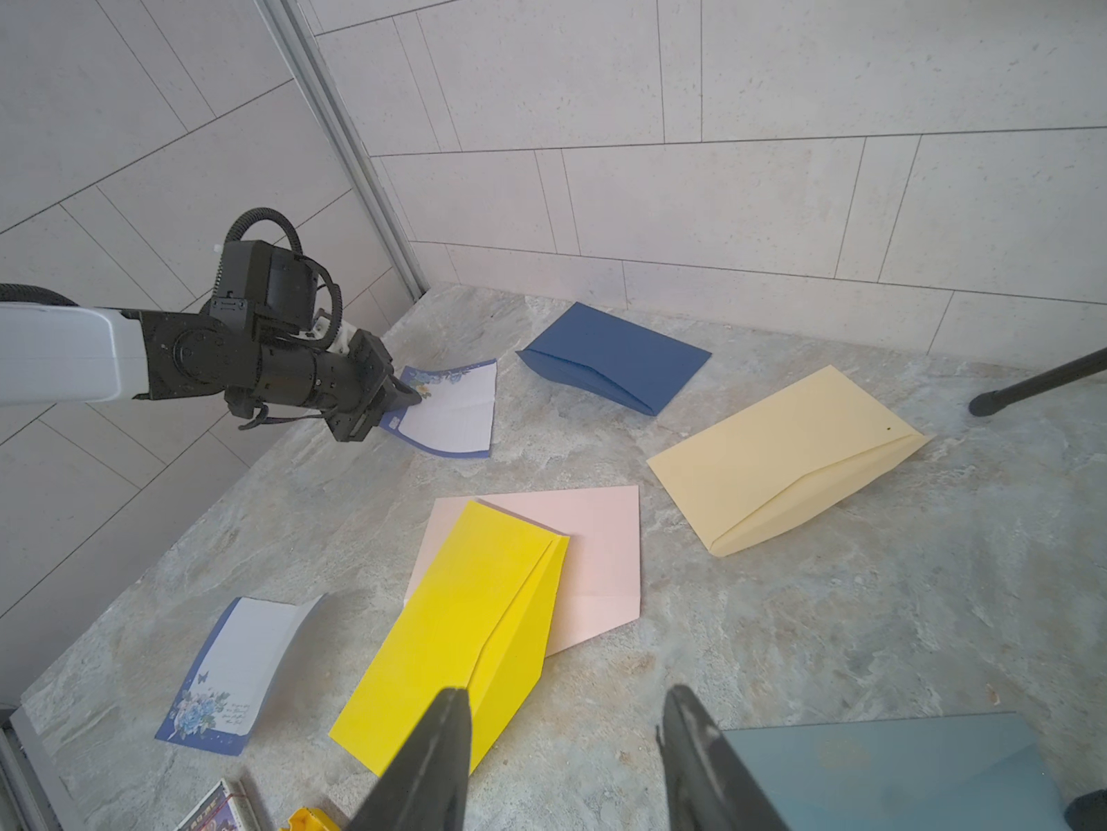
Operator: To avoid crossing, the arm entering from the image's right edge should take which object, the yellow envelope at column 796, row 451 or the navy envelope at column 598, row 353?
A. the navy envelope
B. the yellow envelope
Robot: B
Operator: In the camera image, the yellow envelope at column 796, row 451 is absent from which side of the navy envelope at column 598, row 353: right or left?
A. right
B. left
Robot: B
